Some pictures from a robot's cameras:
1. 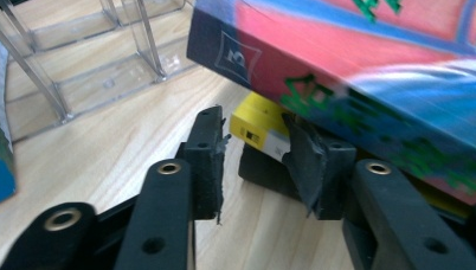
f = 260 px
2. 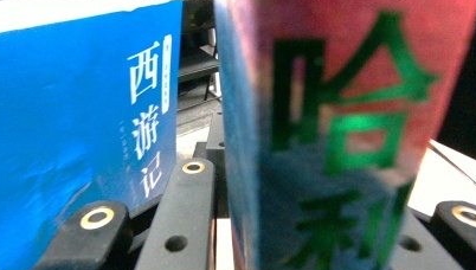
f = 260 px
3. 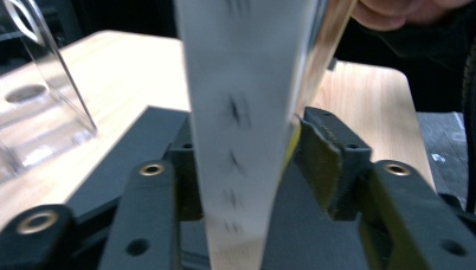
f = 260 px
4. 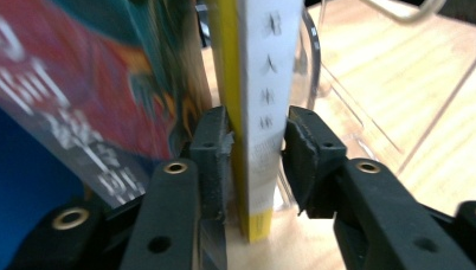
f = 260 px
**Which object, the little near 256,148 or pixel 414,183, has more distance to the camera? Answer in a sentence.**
Of the two, the little near 256,148 and pixel 414,183, the farther is pixel 414,183.

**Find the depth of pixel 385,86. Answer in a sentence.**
Relative to the camera, pixel 385,86 sits at a depth of 25.6 centimetres.

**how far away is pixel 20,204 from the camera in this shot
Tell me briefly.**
The depth of pixel 20,204 is 9.3 centimetres.

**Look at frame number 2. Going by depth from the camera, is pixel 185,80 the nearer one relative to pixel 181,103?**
yes

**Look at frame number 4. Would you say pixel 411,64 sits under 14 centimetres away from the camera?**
no

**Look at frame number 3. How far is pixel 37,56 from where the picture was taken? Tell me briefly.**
Along the camera's viewing axis, pixel 37,56 is 30.2 centimetres out.

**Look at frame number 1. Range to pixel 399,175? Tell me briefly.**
The z-distance from the camera to pixel 399,175 is 7.1 centimetres.

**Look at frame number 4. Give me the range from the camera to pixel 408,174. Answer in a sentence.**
As far as I can tell, pixel 408,174 is 18.7 centimetres from the camera.

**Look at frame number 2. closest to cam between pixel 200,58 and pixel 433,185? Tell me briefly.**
Depth-wise, of pixel 200,58 and pixel 433,185, the nearer is pixel 433,185.

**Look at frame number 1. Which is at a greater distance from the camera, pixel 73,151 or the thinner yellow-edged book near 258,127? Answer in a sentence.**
Between pixel 73,151 and the thinner yellow-edged book near 258,127, the object deeper in the scene is pixel 73,151.

